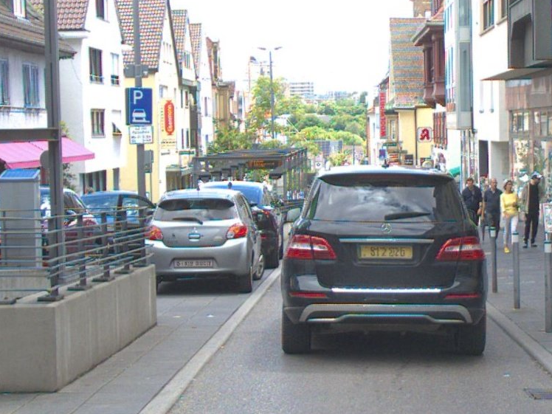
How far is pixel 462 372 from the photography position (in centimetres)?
1012

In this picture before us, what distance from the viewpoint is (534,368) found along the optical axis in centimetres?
1025

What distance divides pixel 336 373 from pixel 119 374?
1.79 meters

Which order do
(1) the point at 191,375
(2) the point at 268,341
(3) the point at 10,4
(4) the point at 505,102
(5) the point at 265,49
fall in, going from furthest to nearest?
(5) the point at 265,49, (3) the point at 10,4, (4) the point at 505,102, (2) the point at 268,341, (1) the point at 191,375

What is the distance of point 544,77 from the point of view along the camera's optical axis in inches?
1116

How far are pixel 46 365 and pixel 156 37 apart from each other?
67305 millimetres

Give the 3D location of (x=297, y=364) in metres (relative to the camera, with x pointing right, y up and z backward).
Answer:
(0.19, -1.32, -10.49)

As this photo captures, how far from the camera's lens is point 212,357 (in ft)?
35.7

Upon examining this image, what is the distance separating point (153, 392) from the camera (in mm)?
8900

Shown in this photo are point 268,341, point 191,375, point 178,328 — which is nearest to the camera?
point 191,375

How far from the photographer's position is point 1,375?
29.6ft

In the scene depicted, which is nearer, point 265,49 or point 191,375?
point 191,375

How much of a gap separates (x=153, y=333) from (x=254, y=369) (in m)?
2.79

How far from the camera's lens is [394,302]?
1020 centimetres

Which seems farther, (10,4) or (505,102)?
(10,4)

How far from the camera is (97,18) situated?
185 ft

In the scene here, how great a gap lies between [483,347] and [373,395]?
1992 millimetres

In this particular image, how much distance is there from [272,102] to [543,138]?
31772mm

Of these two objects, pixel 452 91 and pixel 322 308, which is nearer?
pixel 322 308

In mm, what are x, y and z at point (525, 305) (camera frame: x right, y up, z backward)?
(3225, -1214, -15206)

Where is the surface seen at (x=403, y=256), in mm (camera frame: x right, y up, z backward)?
(1119, -412, -10411)

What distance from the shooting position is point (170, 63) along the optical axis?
79.6 metres

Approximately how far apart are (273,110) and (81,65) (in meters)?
9.78
